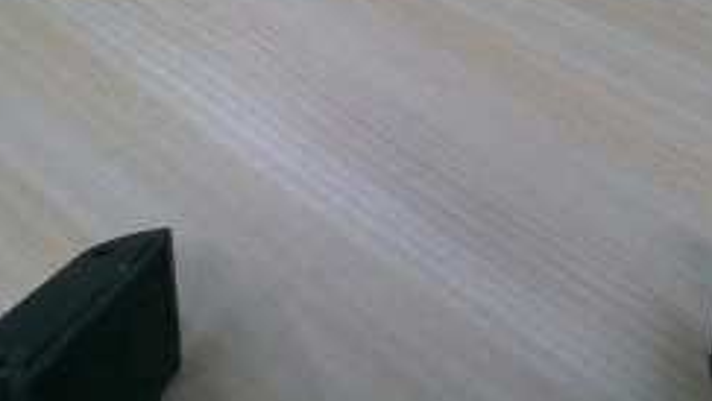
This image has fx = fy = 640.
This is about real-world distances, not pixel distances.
Between point (599, 323) and point (89, 364), the distance is 7.7 cm.
The distance from the camera to point (707, 100) comes out to 12.2 cm.
In camera coordinates, point (367, 317) has a depth of 10.4 cm.
The photo places point (420, 33) at a depth of 13.3 cm.
